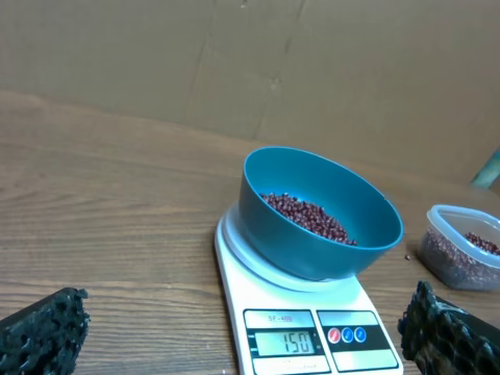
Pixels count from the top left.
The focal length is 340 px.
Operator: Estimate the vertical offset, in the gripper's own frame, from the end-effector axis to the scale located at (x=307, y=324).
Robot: Down by 16.6 centimetres.
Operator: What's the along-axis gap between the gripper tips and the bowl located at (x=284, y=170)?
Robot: Approx. 30.4 centimetres.
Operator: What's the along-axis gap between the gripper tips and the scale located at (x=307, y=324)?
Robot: Approx. 14.3 centimetres.
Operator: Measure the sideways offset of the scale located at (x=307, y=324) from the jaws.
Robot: Right by 5.0 centimetres.
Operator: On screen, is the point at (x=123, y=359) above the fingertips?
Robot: No.
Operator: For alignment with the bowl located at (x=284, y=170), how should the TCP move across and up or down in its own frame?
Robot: Right by 3.9 centimetres, down by 8.8 centimetres.
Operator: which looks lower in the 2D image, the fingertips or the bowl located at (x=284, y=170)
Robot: The fingertips.
